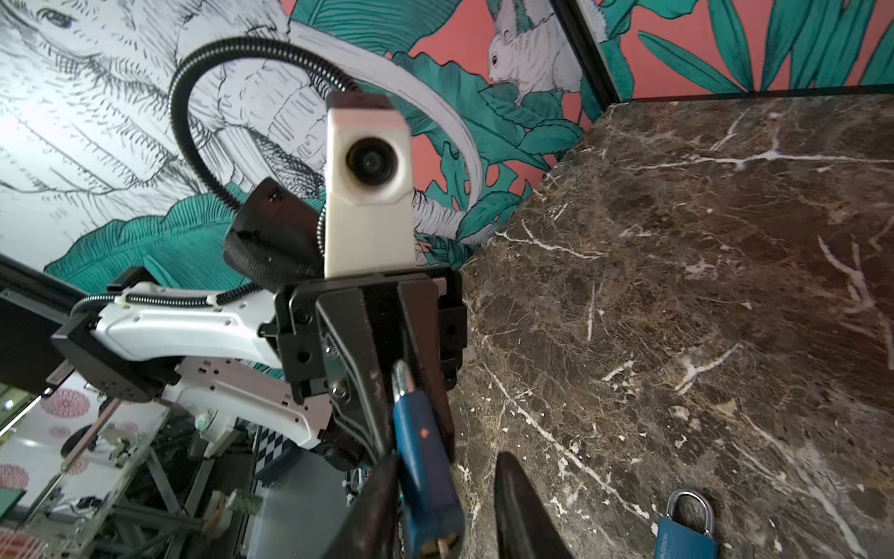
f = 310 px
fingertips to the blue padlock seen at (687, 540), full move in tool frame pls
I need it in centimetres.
It's 19.4 centimetres to the right, 18.8 centimetres down and 7.3 centimetres forward.
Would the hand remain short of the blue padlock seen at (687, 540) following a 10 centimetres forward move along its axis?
no
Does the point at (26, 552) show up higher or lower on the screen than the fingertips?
In the picture, the point at (26, 552) appears lower than the fingertips.
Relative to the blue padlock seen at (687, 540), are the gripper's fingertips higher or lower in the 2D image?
In the 2D image, the gripper's fingertips appear higher than the blue padlock seen at (687, 540).
